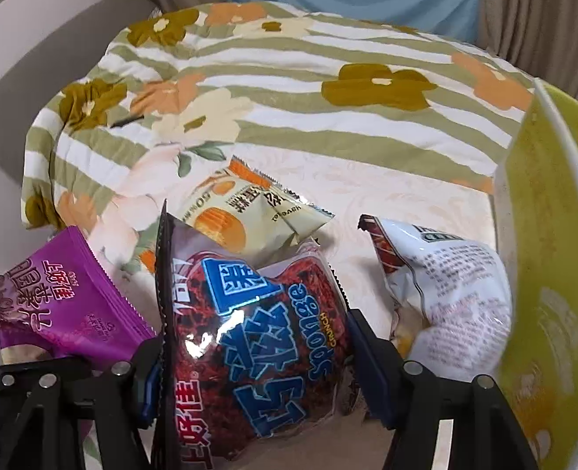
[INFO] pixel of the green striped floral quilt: <286, 77>
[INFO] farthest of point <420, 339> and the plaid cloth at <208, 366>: Not found
